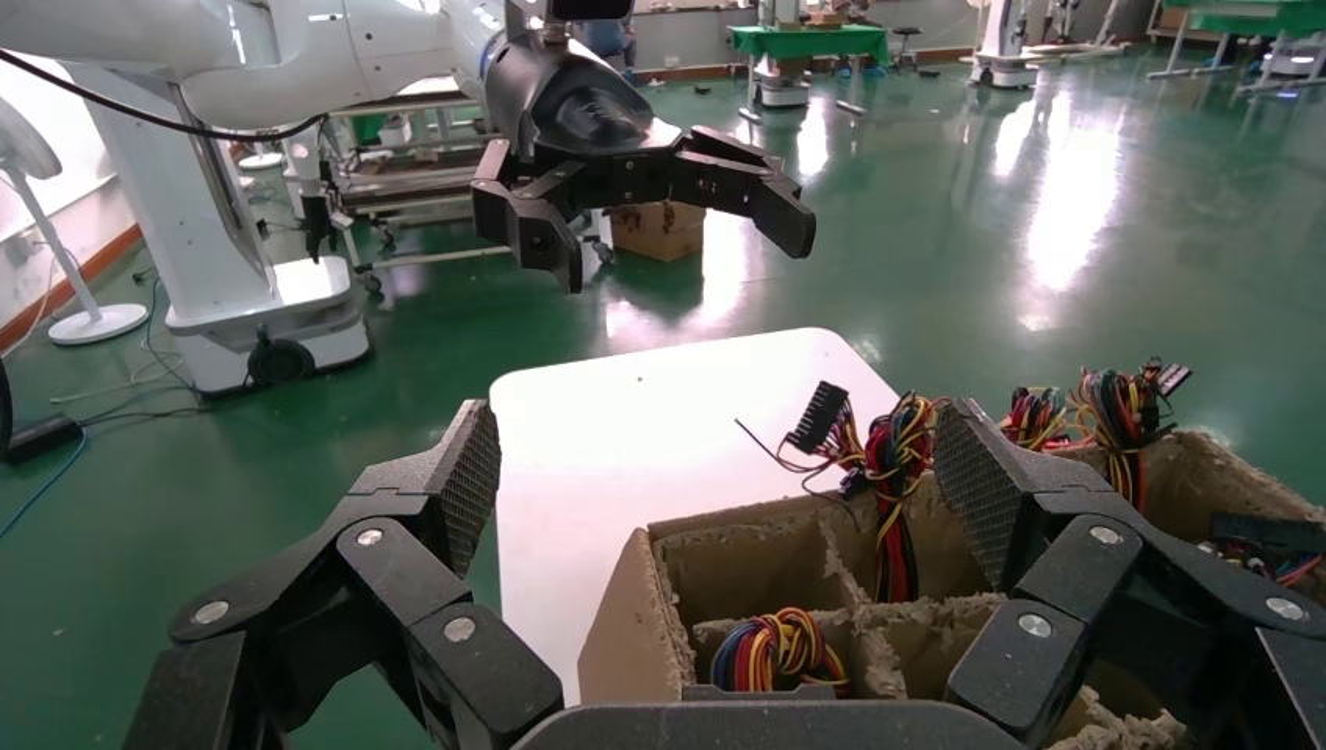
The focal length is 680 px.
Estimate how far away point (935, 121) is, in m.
5.219
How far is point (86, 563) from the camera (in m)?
1.630
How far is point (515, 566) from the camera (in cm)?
70.9
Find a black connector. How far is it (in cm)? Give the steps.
Position in the image: (826, 405)
Edge pixels: (798, 449), (836, 386)
Span in pixels = √((836 − 798)² + (449 − 386)²) = 74 px
Physical span ≈ 4.9 cm
Depth = focal length × physical span ÷ span in pixels = 680 × 4.9 ÷ 74 = 45.0 cm
